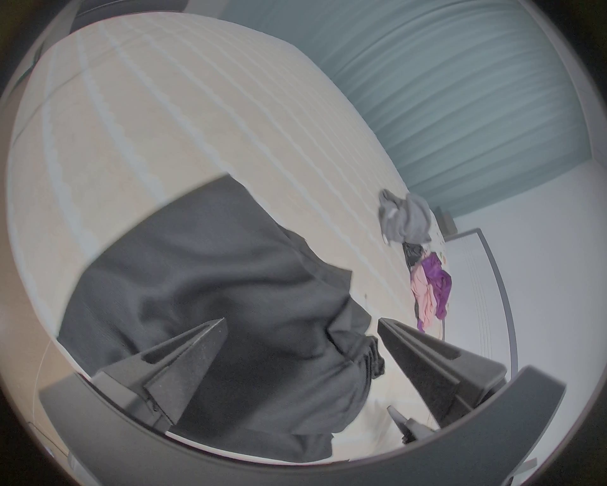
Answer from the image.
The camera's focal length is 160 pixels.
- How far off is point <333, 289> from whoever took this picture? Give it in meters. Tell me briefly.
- Its depth is about 0.202 meters.
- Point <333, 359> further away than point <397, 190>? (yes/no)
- no
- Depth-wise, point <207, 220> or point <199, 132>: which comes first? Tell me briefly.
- Should be point <207, 220>.
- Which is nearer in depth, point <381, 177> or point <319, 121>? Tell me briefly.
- It looks like point <319, 121> is nearer.
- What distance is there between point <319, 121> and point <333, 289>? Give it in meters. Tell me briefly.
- Approximately 0.416 meters.
